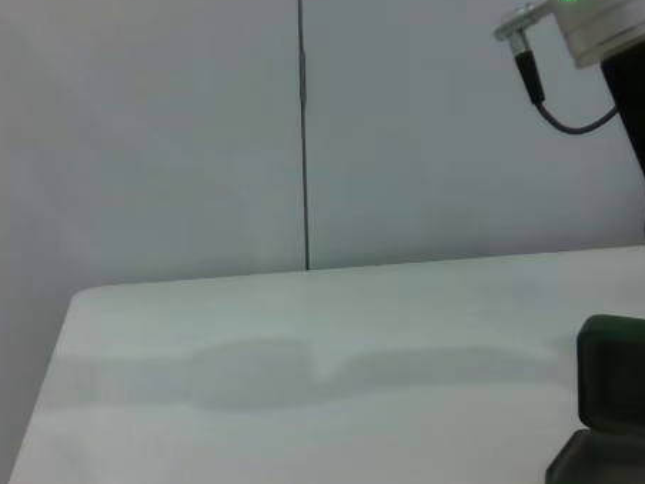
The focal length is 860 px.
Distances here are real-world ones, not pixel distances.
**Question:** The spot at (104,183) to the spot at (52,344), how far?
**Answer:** Straight line: 16.5cm.

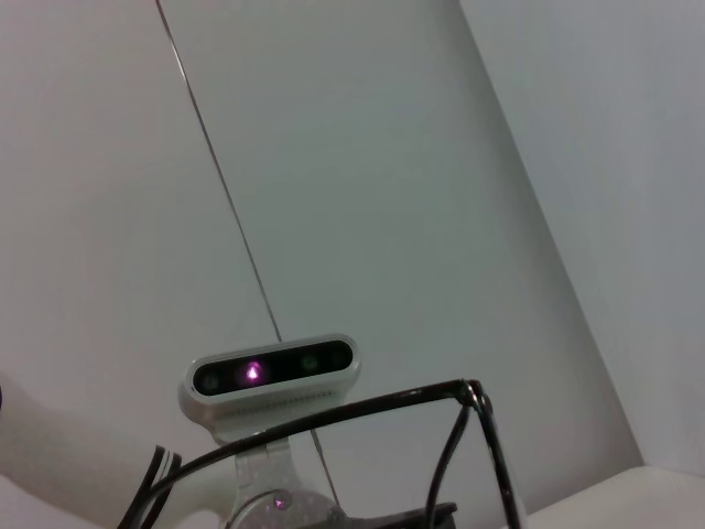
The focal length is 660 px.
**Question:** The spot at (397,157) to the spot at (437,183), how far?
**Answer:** Straight line: 6.0cm.

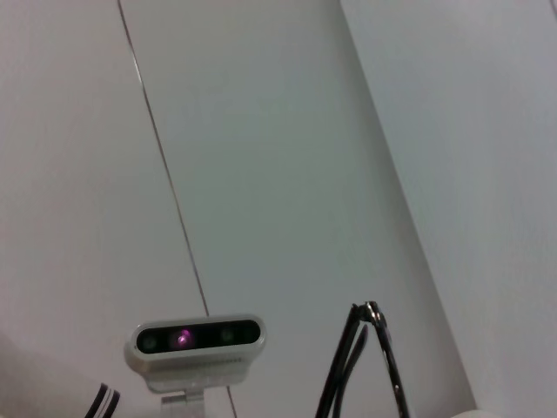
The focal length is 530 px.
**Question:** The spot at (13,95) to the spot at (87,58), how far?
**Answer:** Straight line: 10.7cm.

